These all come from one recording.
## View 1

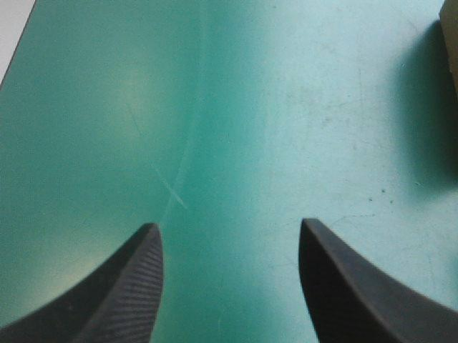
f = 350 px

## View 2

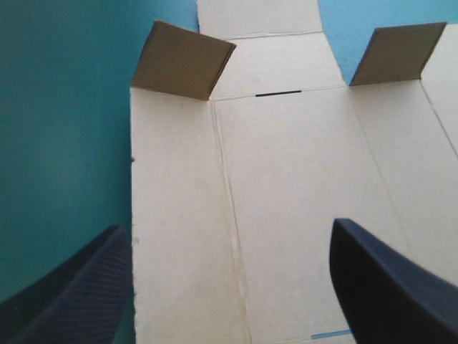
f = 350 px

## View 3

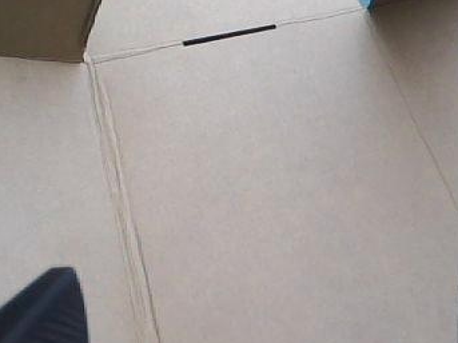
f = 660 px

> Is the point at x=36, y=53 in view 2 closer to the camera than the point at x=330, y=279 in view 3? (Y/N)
N
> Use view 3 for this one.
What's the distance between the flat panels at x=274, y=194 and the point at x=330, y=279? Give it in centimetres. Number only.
5.4
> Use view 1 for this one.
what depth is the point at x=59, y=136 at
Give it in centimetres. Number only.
32.9
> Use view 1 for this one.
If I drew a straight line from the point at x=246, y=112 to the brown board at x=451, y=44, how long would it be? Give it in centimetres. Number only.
20.1
